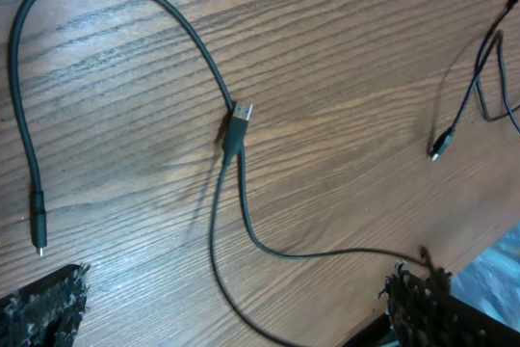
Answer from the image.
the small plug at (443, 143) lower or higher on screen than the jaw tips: higher
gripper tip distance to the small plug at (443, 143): 15 in
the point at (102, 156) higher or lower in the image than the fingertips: higher
